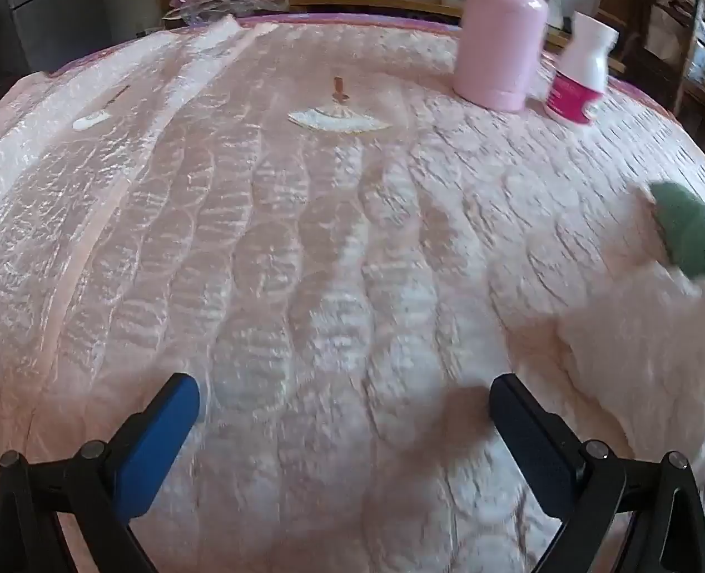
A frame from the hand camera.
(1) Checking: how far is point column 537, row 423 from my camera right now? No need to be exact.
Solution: 3 inches
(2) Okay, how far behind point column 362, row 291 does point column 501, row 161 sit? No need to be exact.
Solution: 2 inches
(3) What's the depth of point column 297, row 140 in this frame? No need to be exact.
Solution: 7 inches
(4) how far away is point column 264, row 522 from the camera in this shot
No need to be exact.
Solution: 3 inches
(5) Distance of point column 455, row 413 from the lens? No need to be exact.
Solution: 4 inches
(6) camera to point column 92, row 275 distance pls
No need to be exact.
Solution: 5 inches
